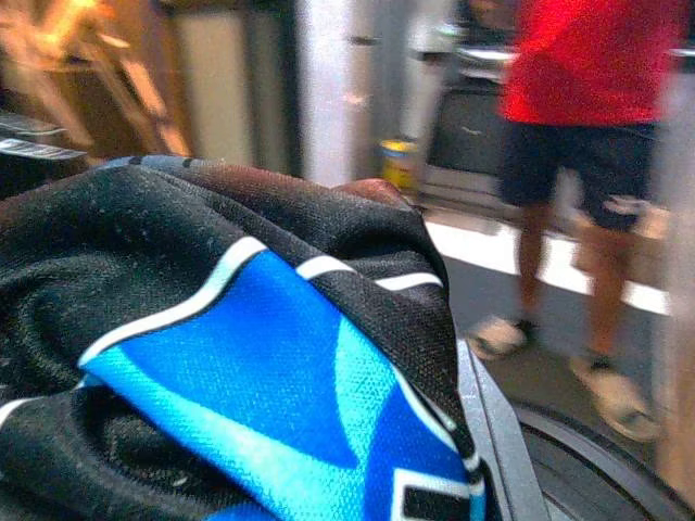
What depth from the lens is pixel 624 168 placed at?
91.8cm

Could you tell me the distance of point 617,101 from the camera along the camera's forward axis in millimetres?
898

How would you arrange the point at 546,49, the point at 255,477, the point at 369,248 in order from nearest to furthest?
the point at 255,477
the point at 369,248
the point at 546,49

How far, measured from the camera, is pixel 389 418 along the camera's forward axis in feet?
0.208

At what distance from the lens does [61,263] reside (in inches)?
2.78

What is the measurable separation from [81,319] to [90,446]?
1.9 centimetres

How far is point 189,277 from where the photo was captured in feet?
0.220

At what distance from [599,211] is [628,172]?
0.095m

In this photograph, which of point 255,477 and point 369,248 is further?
point 369,248

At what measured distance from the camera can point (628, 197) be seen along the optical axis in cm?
92.6

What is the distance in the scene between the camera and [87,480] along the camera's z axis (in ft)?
0.202

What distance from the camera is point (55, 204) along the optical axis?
0.072m

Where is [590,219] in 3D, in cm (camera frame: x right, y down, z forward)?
(53.8, -8.1, 98.0)

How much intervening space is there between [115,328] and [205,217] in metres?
0.021

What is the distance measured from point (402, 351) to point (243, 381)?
24 millimetres

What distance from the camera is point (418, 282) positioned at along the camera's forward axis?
7.7cm

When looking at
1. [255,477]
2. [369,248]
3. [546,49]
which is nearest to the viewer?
[255,477]

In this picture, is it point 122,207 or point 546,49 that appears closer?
point 122,207

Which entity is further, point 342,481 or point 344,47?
point 344,47

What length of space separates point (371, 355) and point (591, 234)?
1.076 meters

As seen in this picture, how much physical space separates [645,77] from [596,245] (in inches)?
13.93

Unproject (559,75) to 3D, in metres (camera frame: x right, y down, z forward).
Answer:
(0.449, -0.386, 0.935)

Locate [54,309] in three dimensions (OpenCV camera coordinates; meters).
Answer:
(-0.047, 0.009, 0.069)
